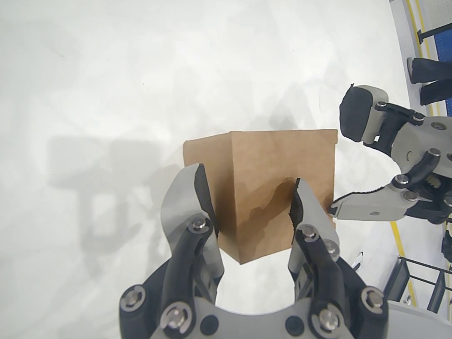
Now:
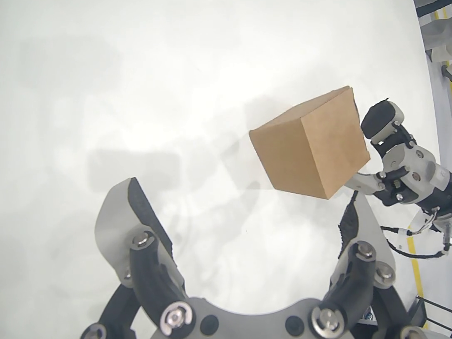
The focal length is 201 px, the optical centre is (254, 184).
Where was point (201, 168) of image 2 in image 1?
[90, 198]
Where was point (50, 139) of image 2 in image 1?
out of view
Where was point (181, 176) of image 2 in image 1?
[60, 215]
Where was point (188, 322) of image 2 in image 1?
on the gripper
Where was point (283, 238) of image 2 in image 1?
hidden
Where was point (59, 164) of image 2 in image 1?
out of view
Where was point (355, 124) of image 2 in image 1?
moved
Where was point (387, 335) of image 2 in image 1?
on the gripper
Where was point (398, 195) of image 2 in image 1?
moved
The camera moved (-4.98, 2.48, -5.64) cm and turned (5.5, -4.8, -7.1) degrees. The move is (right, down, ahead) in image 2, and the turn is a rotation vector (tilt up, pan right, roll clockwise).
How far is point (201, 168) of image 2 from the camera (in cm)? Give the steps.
In image 1: (90, 198)
Lens distortion: too large to triangulate
Estimated depth ≈ 19.8 cm
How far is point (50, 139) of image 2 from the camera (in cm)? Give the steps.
In image 1: out of view, so can't triangulate
Estimated depth ≈ 13.6 cm
